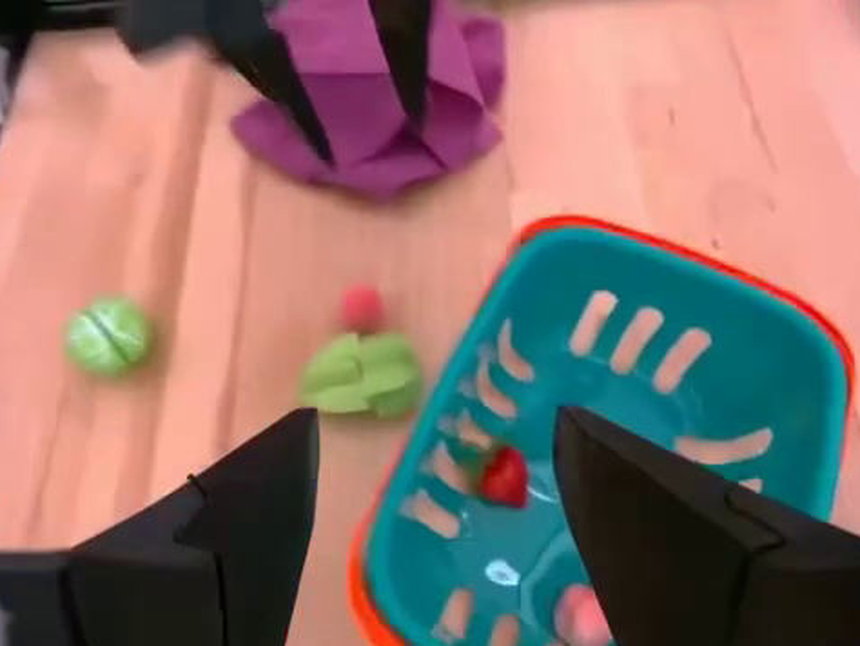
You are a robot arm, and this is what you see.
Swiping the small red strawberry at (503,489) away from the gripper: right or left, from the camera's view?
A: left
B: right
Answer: B
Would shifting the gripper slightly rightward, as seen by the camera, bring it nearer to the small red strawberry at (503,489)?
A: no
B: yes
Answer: B
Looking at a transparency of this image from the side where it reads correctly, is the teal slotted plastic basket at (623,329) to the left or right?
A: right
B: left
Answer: A
